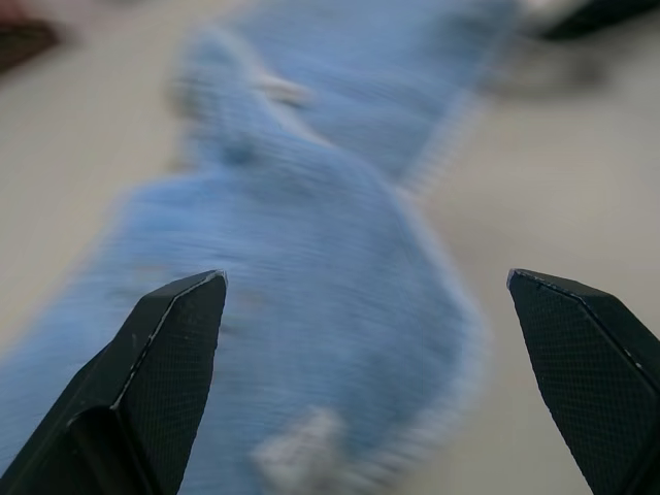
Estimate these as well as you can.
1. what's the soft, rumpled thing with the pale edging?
a blue cloth, maybe a towel
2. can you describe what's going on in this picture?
a crumpled blue cloth with a pale edge lies on a light beige surface, and the view is quite blurry. two dark, textured gripper fingers reach in from the left and right, with nothing clearly held between them. there are also some dark, out-of-focus shapes at the top corners.
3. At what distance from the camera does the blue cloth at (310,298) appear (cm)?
Measured from the camera, the blue cloth at (310,298) is 15 cm away.
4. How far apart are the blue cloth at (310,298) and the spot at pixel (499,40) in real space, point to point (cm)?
The actual distance between the blue cloth at (310,298) and the spot at pixel (499,40) is close to 21 cm.
